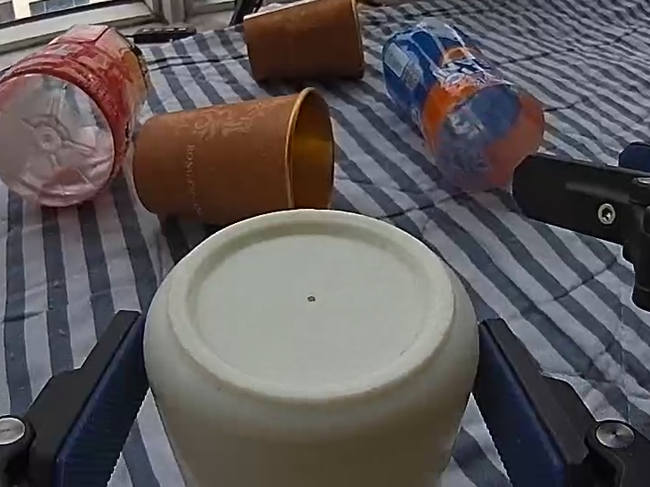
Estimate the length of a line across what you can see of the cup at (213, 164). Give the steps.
Physical size ≈ 10.2 cm
Opposite edges: (132, 177), (332, 146)
Size in the image = √((332 - 132)² + (177 - 146)²) = 202 px
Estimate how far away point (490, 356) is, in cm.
9.9
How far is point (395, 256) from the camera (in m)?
0.115
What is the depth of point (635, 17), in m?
0.556
